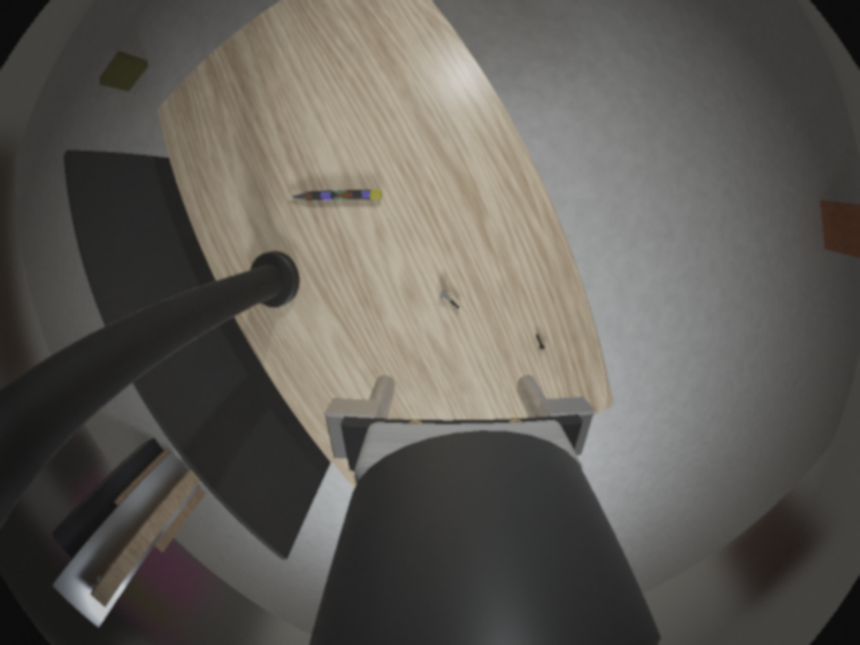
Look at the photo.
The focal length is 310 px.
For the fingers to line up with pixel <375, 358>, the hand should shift 0.107 m to the left.
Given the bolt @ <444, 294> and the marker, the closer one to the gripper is the bolt.
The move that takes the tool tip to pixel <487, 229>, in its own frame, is 0.059 m to the right, 0.079 m up and 0.299 m forward.
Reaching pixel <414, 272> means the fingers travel 0.043 m to the left, 0.016 m up and 0.303 m forward.
